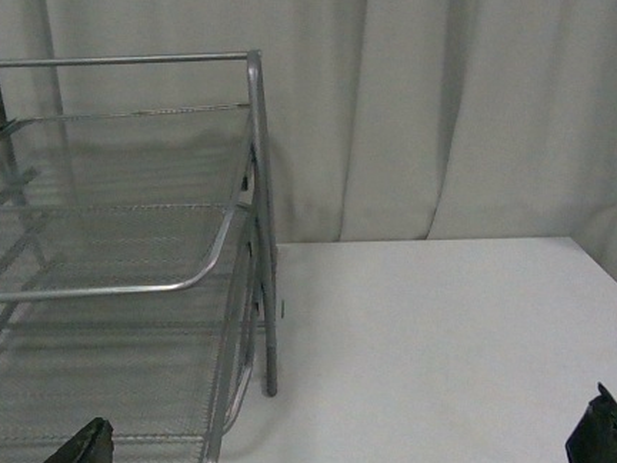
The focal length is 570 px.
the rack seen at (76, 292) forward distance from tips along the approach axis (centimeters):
21
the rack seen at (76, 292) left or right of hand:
left
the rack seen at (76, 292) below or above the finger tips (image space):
above
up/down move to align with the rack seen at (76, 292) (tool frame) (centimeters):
down by 10
